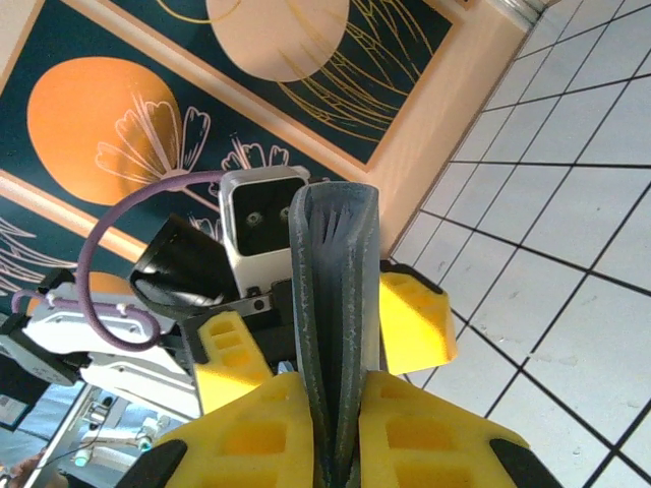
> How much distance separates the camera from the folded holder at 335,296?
roughly 7.3 cm
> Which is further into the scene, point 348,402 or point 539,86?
point 539,86
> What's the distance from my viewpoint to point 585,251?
roughly 34.7 cm
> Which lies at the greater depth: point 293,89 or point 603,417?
point 293,89
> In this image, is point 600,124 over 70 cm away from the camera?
no
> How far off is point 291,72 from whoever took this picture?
roughly 73.4 cm
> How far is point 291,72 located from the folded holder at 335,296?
roughly 74.2 cm
